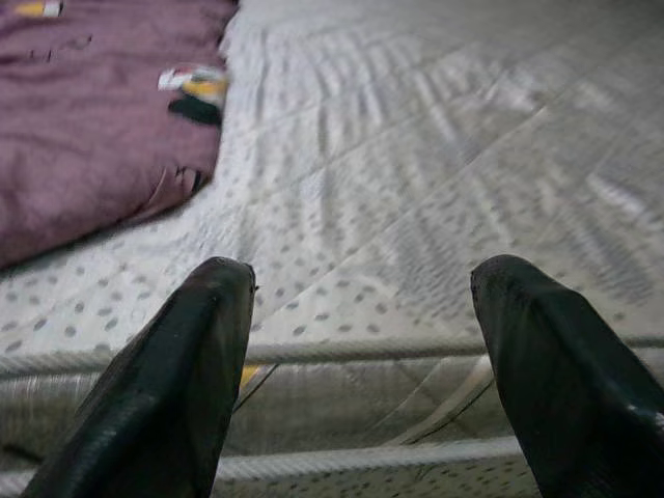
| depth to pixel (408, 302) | 28.8 centimeters. |
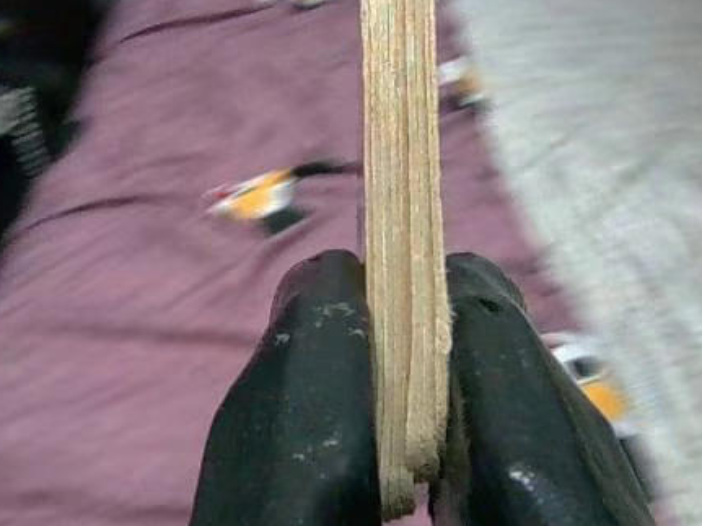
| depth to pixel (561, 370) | 7.1 centimeters. |
